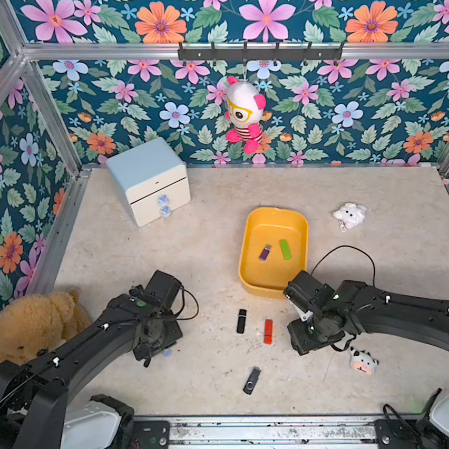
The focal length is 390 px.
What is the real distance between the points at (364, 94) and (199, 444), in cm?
94.1
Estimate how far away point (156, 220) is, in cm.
108.9
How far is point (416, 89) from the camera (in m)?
1.067
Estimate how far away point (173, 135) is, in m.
1.180
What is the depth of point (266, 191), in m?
1.171
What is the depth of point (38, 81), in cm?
100.8
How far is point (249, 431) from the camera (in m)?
0.768
